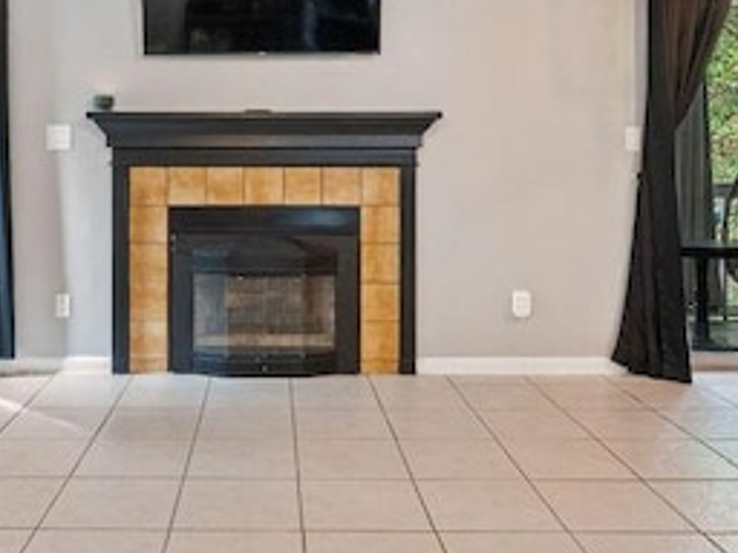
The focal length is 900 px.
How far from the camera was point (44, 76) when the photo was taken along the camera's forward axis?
455 cm

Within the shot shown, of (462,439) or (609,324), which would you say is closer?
(462,439)

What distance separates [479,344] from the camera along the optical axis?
502 cm

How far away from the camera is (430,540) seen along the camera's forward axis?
9.42 feet

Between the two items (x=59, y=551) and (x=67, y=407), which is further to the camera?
(x=67, y=407)

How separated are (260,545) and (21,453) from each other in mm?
1255

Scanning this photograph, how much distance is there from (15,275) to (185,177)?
105 centimetres

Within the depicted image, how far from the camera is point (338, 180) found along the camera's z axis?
4768 millimetres

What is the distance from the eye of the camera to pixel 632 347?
499 centimetres

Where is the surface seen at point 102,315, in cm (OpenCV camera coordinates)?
(-144, 20, 476)

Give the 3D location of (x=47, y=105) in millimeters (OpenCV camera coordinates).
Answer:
(-1723, -915, 4575)

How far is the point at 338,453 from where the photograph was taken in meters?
3.63

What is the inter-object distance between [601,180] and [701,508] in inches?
85.3

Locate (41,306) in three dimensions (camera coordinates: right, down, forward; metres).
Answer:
(-1.76, 0.16, 4.70)

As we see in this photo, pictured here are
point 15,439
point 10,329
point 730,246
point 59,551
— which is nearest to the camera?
point 59,551

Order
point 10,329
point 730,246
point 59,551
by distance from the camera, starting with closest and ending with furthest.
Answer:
point 59,551 < point 10,329 < point 730,246

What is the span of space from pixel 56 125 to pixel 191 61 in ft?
2.64

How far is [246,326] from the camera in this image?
4.86m

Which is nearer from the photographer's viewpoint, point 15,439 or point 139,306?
point 15,439

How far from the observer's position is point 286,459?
139 inches

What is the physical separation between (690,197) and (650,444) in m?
1.94

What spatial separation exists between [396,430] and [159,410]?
1.08 m

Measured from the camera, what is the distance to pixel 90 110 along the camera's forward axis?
4540 mm
